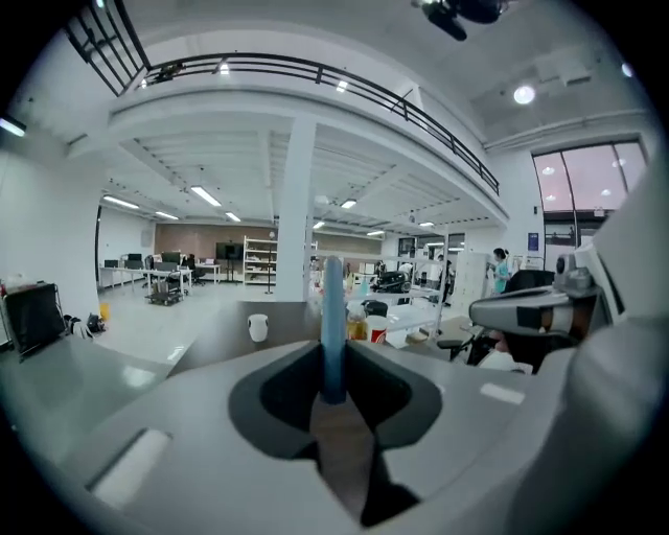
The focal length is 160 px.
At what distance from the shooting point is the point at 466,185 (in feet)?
6.290

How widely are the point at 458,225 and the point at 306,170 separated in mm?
5328

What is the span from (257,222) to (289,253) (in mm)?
4686

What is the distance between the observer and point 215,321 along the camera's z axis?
65.1cm

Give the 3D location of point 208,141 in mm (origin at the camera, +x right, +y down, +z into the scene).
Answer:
(-1630, -1652, 1413)

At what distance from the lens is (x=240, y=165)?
2.138 m

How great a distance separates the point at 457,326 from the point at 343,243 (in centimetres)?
370.3

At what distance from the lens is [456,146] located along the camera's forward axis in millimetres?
2114

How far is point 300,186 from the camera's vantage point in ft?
3.766

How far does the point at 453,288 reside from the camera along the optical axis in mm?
4453

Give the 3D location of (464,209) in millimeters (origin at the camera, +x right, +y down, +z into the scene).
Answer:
(3289, -1437, 3131)

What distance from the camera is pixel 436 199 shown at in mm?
2925

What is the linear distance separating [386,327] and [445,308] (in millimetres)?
4901

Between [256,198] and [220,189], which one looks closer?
[220,189]

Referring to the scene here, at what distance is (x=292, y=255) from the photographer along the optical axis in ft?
3.874

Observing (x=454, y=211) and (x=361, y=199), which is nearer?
(x=361, y=199)

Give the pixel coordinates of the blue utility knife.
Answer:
[331, 325]

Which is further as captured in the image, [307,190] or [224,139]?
[224,139]
